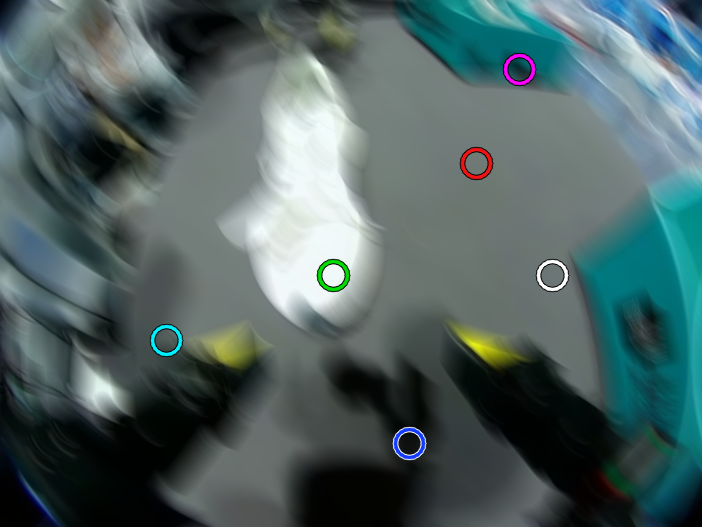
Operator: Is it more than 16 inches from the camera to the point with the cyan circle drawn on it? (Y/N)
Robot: N.
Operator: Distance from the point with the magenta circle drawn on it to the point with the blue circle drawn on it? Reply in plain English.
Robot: roughly 25.6 inches
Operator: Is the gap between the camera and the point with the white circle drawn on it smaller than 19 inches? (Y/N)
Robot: Y.
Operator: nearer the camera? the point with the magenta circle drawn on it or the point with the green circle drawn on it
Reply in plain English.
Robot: Going with the point with the green circle drawn on it.
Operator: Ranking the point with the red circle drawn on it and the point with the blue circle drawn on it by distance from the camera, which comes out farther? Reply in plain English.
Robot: I'd go with the point with the red circle drawn on it.
